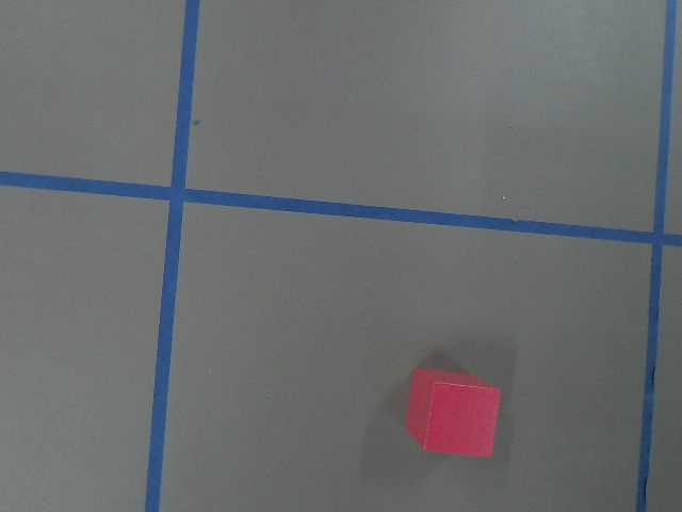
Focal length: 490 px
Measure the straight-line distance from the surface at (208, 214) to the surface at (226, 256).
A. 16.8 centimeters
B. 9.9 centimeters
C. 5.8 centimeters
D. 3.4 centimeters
D
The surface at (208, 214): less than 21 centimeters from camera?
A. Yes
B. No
B
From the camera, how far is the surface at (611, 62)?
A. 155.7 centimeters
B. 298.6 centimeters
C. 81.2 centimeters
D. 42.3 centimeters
D
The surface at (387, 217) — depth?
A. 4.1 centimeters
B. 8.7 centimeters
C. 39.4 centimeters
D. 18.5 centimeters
C
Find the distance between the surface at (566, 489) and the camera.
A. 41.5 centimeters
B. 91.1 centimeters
A
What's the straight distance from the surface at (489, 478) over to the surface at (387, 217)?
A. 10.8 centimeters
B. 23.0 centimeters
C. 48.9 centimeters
B
